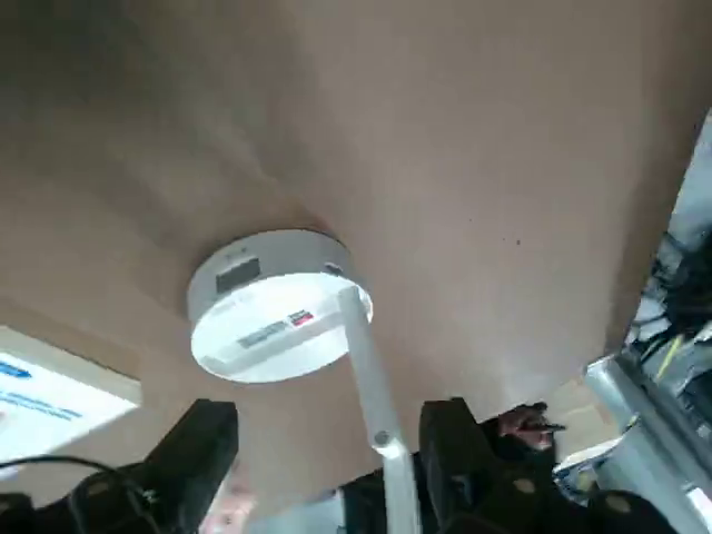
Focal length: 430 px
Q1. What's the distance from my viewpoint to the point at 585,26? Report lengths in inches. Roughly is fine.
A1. About 9 inches.

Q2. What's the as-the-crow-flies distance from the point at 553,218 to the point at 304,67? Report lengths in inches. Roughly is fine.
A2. It comes to 9 inches.

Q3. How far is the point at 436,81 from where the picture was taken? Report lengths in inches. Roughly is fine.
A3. Its depth is about 9 inches.

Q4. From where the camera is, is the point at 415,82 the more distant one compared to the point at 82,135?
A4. Yes.

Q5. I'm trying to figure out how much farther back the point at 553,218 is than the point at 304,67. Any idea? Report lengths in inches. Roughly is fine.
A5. It's 6 inches deeper.

